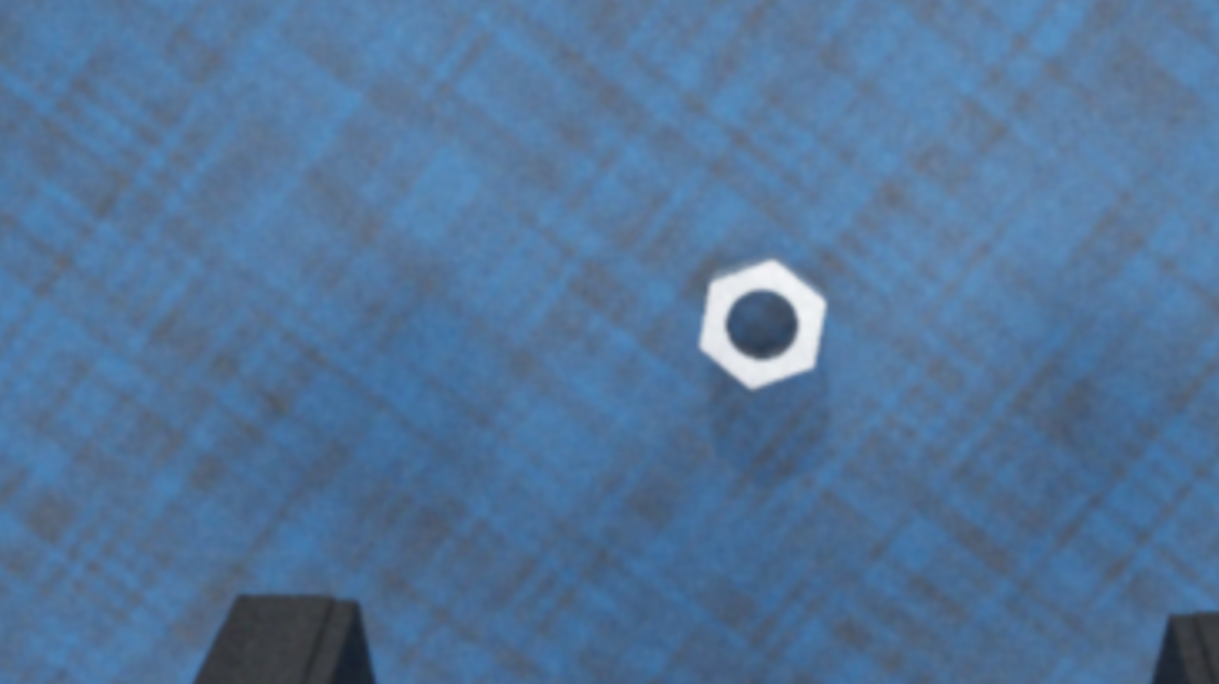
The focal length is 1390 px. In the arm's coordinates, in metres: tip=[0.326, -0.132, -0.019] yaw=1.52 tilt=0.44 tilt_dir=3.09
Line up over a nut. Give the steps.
Nut: pixel (772, 356)
Where the gripper would land: (766, 455)
Offset right in the picture ≈ 0.000 m
Offset up in the picture ≈ 0.017 m
Picture right, in the arm's axes = (cos(yaw), sin(yaw)) = (cos(1.52), sin(1.52)) = (0.051, 0.999)
Picture up, in the arm's axes = (-sin(yaw), cos(yaw)) = (-0.999, 0.051)
Move = offset right * picture right + offset up * picture up = 0.000 * (0.051, 0.999) + 0.017 * (-0.999, 0.051) = (-0.017, 0.001) m
New position = tip + move = (0.326, -0.132) + (-0.017, 0.001) = (0.309, -0.131) m
Distance to move = sqrt((-0.017)^2 + 0.001^2) = 0.017 m
Already lined up (within 0.02 m)? 0.017 < 0.02, so yes
